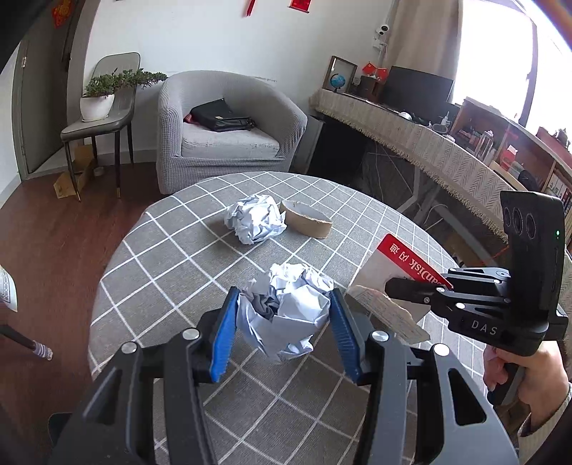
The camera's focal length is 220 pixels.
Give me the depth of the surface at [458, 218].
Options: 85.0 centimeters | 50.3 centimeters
85.0 centimeters
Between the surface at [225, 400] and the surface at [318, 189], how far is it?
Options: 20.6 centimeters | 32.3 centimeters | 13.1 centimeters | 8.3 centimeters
32.3 centimeters
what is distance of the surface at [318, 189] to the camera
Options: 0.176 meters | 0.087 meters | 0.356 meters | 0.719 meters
0.356 meters
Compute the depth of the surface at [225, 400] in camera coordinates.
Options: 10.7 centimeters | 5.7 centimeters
10.7 centimeters
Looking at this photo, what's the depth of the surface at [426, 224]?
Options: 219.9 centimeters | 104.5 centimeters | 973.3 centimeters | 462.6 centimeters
104.5 centimeters
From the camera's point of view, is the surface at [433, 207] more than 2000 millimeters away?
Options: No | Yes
No
